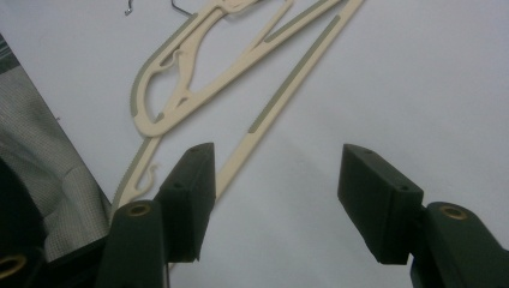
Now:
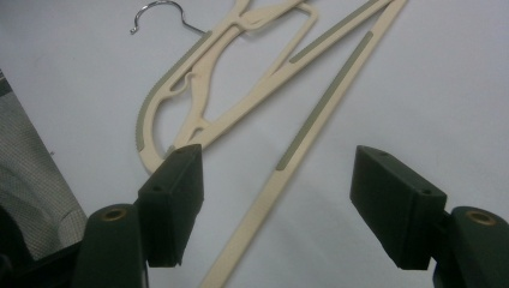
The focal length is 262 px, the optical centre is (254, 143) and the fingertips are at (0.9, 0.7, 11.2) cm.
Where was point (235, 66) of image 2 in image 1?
[218, 45]
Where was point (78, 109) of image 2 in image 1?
[80, 81]
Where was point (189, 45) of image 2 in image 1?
[177, 25]
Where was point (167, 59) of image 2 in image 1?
[158, 38]
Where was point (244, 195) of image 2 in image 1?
[221, 152]
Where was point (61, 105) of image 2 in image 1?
[64, 77]
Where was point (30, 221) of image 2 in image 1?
[36, 179]
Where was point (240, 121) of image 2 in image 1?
[220, 92]
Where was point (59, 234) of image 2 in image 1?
[63, 188]
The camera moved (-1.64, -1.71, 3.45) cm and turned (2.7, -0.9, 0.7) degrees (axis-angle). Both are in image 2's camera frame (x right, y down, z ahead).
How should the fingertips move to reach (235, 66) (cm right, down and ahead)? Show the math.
Same point in image 1: (218, 45)
Lens distortion: small, but the point shifts too little to triangulate reliably
Depth by eye ≈ 22.2 cm
Right of the camera = (x − centre x) × depth / focal length = (235 − 254) × 22.2 / 262 = -1.6 cm
Down from the camera = (y − centre y) × depth / focal length = (66 − 143) × 22.2 / 262 = -6.5 cm
Offset = (right, down, depth) − fingertips = (-1.6, -6.5, 22.2) − (0.9, 0.7, 11.2) = (-2.5, -7.2, 11.0) cm
Is that point where the fingertips would close? no
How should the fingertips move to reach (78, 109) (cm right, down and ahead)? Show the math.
Same point in image 1: (80, 81)
Lens distortion: small, but the point shifts too little to triangulate reliably
Depth by eye ≈ 21.3 cm
Right of the camera = (x − centre x) × depth / focal length = (78 − 254) × 21.3 / 262 = -14.3 cm
Down from the camera = (y − centre y) × depth / focal length = (109 − 143) × 21.3 / 262 = -2.8 cm
Offset = (right, down, depth) − fingertips = (-14.3, -2.8, 21.3) − (0.9, 0.7, 11.2) = (-15.2, -3.5, 10.1) cm
Is that point where the fingertips would close? no
